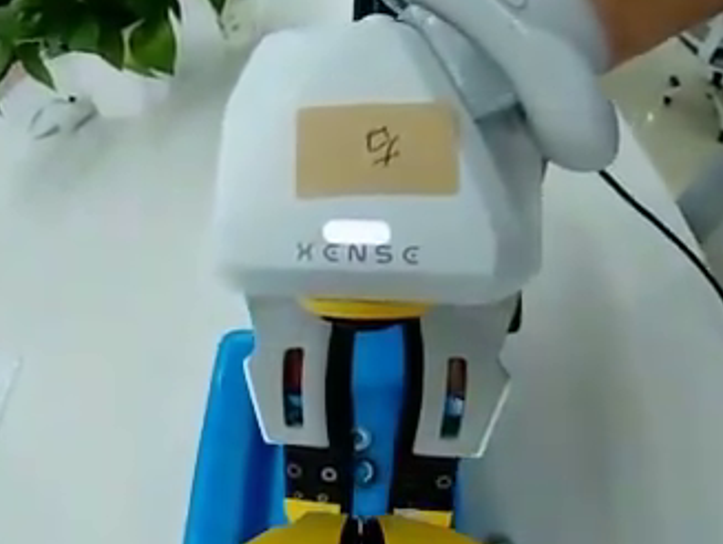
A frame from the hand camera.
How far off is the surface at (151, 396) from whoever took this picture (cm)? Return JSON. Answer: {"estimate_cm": 28.1}
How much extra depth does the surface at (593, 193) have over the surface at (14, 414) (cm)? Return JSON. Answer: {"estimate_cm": 9.7}
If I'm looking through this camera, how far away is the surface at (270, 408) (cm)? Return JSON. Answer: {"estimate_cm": 14.9}
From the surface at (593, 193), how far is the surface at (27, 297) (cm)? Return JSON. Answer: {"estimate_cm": 52.4}
